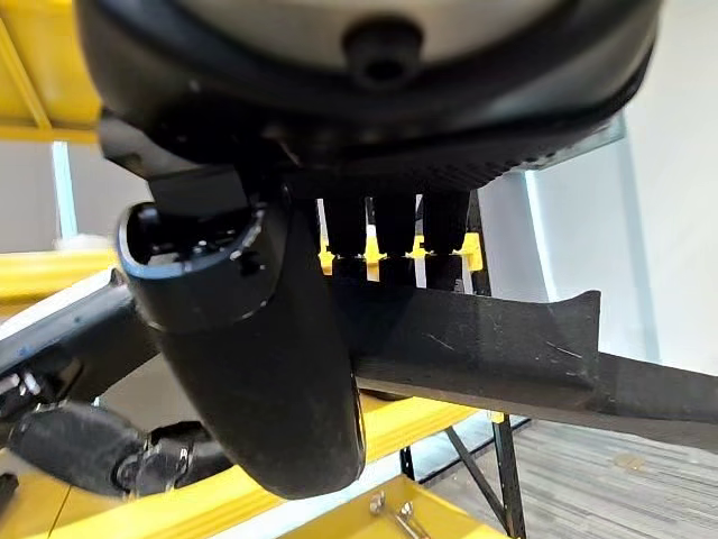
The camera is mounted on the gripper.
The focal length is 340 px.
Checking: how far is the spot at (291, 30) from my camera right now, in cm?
4 centimeters
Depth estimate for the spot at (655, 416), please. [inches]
4 inches
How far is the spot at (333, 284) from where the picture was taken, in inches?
4 inches
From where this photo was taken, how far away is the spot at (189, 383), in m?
0.07 meters
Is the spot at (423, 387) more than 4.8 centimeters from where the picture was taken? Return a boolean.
true
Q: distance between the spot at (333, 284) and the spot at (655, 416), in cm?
10 centimeters
